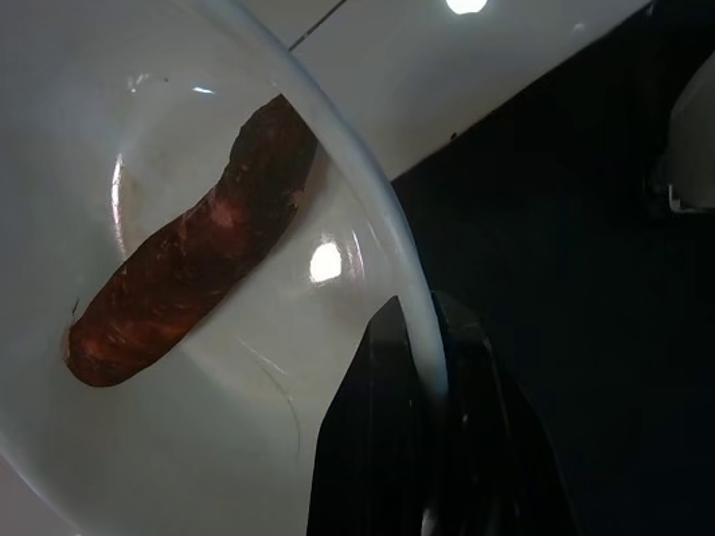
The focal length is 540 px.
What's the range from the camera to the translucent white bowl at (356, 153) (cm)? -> 7.1 cm.
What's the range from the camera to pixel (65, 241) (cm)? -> 15.8 cm.
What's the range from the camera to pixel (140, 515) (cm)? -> 15.0 cm.
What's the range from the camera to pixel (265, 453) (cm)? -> 15.3 cm.
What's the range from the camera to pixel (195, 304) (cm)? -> 13.9 cm.
